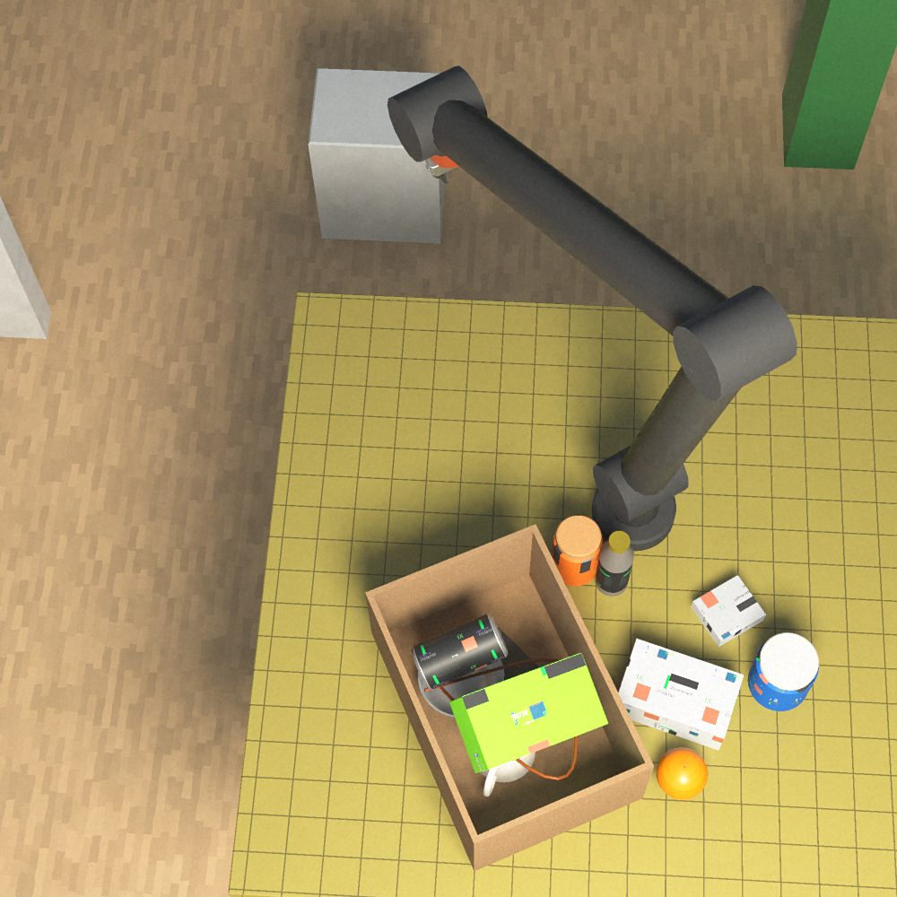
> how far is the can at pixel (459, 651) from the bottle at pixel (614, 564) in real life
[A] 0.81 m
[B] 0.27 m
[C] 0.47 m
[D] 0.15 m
B
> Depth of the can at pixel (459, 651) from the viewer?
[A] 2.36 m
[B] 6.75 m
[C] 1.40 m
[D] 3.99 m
A
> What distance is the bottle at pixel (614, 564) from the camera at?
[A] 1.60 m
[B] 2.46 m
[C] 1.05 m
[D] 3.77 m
B
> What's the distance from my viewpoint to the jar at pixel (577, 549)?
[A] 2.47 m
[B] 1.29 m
A
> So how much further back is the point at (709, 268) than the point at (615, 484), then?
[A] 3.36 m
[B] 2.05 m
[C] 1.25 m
C
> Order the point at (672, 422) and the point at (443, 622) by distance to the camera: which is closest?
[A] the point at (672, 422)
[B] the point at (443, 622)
A
